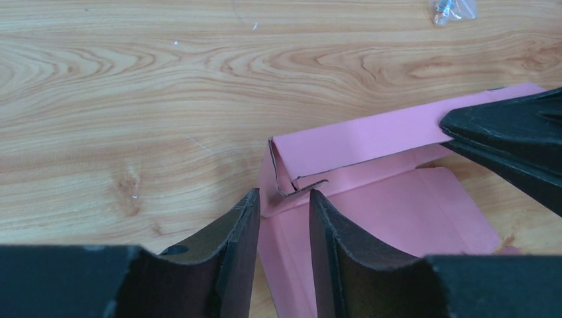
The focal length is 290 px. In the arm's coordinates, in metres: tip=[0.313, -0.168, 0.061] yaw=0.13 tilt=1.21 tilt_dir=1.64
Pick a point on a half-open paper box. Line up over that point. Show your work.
Half-open paper box: at (354, 158)
Spot straight below the gripper: (283, 195)
Error right in the picture ≈ 0.027 m
Error up in the picture ≈ 0.011 m
Picture right, in the arm's axes = (cos(yaw), sin(yaw)) = (cos(0.13), sin(0.13)) = (0.992, 0.130)
Picture up, in the arm's axes = (-sin(yaw), cos(yaw)) = (-0.130, 0.992)
Move = error right × picture right + error up × picture up = 0.027 × (0.992, 0.130) + 0.011 × (-0.130, 0.992) = (0.025, 0.014) m
New position = tip + move = (0.313, -0.168) + (0.025, 0.014) = (0.338, -0.154) m
Distance to move = √(0.025² + 0.014²) = 0.029 m
Already lined up (within 0.02 m)? 0.029 ≥ 0.02, so no
